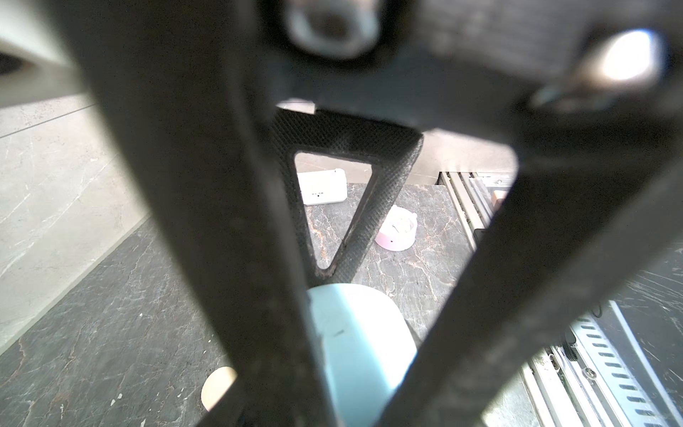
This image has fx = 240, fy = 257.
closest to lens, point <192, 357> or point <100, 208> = Point <192, 357>.
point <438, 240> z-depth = 47.1cm.
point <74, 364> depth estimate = 32.4cm.
